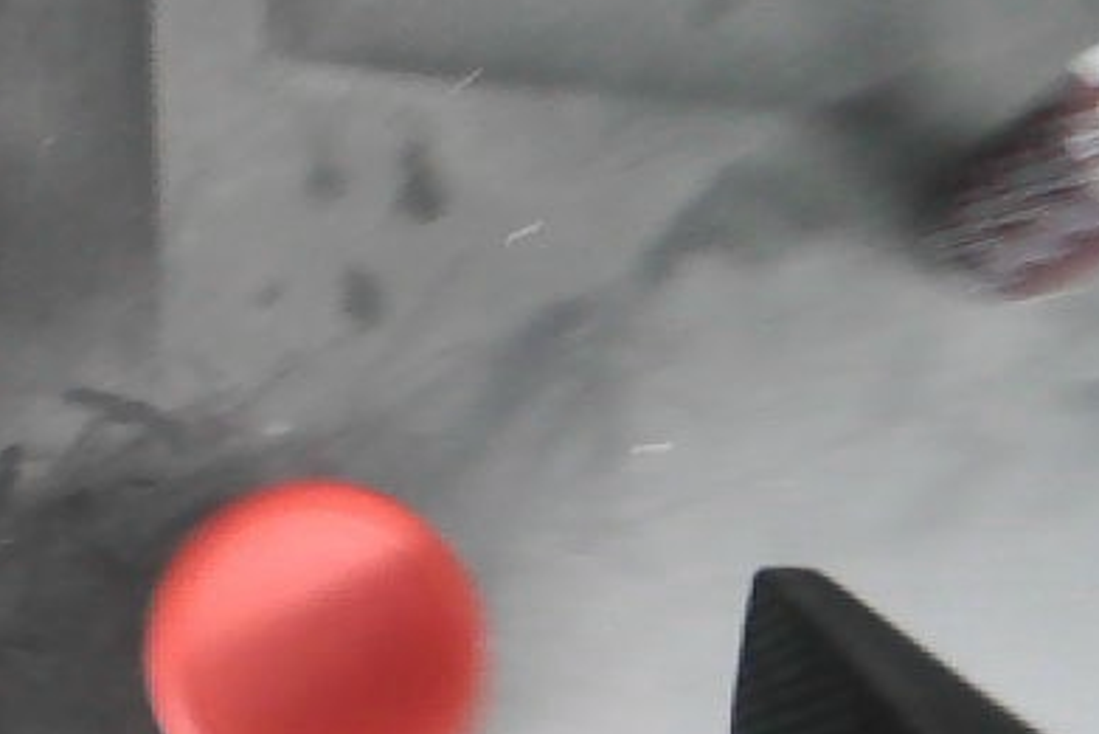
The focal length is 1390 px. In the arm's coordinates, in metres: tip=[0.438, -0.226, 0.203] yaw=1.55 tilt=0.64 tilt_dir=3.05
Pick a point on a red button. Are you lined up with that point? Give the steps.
Red button: pixel (319, 620)
Spot straight below the gripper: (339, 675)
Gap right in the image ≈ -0.002 m
Gap up in the image ≈ 0.006 m
Image right, in the arm's axes = (cos(yaw), sin(yaw)) = (cos(1.55), sin(1.55)) = (0.021, 1.000)
Image up, in the arm's axes = (-sin(yaw), cos(yaw)) = (-1.000, 0.021)
Move = gap right * image right + gap up * image up = -0.002 * (0.021, 1.000) + 0.006 * (-1.000, 0.021) = (-0.006, -0.002) m
New position = tip + move = (0.438, -0.226) + (-0.006, -0.002) = (0.432, -0.228) m
Distance to move = sqrt((-0.006)^2 + (-0.002)^2) = 0.006 m
Lined up (within 0.02 m)? 0.006 < 0.02, so yes
